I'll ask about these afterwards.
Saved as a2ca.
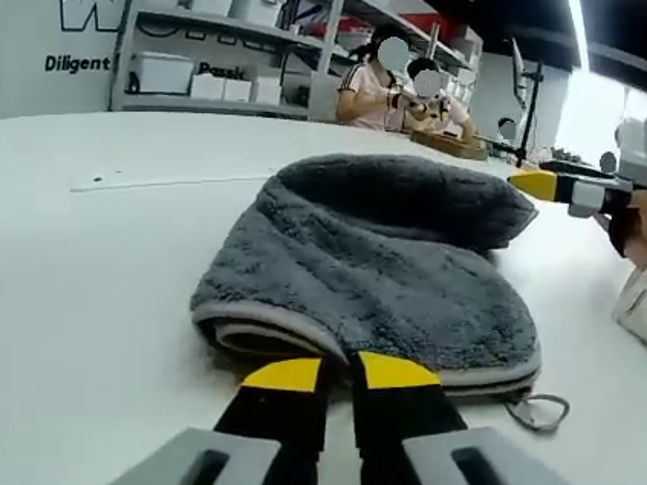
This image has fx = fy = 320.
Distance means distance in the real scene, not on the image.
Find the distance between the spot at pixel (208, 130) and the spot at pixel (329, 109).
1161 millimetres
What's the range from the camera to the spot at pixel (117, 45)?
1678 millimetres
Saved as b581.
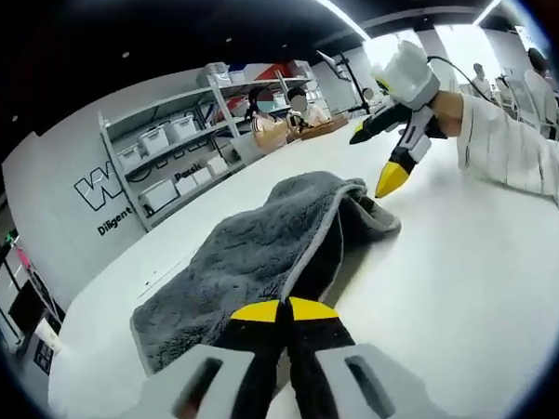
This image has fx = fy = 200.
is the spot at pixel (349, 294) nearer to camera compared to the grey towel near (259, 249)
yep
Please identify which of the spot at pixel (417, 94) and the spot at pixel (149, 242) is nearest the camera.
the spot at pixel (417, 94)
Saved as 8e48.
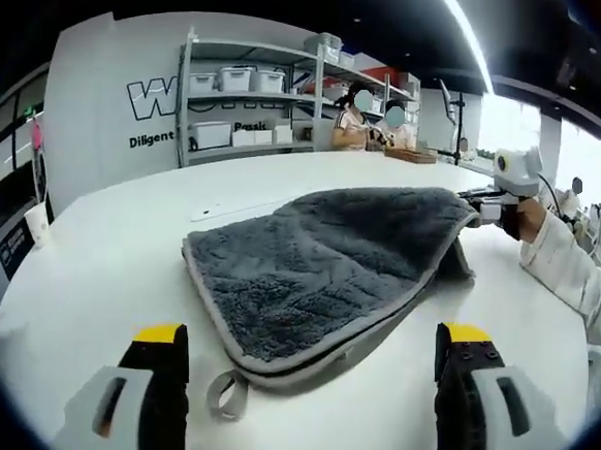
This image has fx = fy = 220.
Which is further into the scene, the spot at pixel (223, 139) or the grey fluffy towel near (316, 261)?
the spot at pixel (223, 139)
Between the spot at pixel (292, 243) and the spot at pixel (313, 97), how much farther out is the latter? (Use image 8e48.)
2036 millimetres
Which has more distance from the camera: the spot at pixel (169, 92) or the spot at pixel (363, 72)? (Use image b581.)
the spot at pixel (363, 72)
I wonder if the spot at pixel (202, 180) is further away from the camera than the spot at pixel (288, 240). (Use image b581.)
yep
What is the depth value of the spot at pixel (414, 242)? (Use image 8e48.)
181 millimetres
